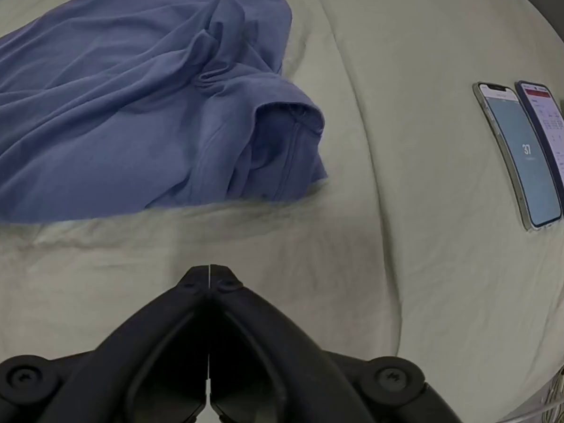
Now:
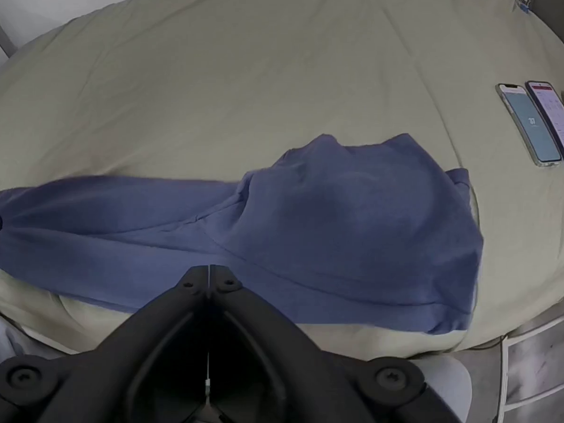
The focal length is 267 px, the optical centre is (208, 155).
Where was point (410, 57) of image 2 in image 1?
[331, 31]
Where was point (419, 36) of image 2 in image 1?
[353, 1]
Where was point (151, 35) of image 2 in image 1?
[23, 19]
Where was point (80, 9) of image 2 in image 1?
out of view
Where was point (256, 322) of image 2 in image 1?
on the gripper
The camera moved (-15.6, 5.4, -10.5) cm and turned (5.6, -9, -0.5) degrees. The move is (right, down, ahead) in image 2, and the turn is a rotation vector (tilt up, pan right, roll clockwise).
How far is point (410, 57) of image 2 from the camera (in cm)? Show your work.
Match in image 1: (331, 31)
Lens distortion: too large to triangulate
Depth: about 31.4 cm
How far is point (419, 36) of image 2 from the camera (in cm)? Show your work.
Match in image 1: (353, 1)
Lens distortion: too large to triangulate
Depth: about 33.3 cm
